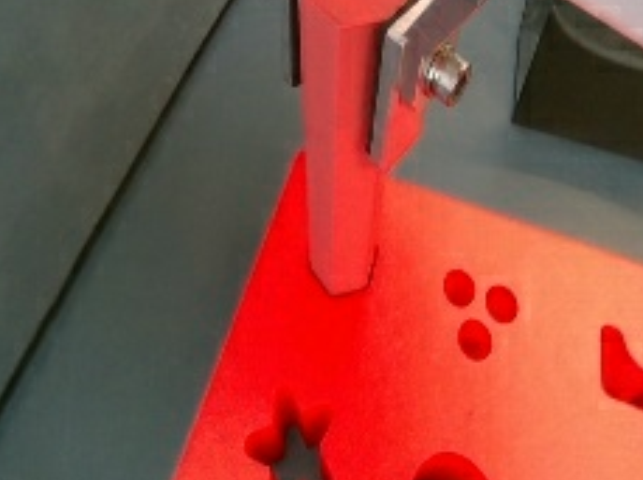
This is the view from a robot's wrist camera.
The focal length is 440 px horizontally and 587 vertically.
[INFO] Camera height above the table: 24.0 centimetres
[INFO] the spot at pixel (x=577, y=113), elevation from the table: 2.0 centimetres
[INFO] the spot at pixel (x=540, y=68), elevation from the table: 4.1 centimetres
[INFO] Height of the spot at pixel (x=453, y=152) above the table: 0.0 centimetres
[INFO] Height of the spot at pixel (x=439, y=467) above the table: 3.2 centimetres
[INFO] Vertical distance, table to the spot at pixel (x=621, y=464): 4.9 centimetres
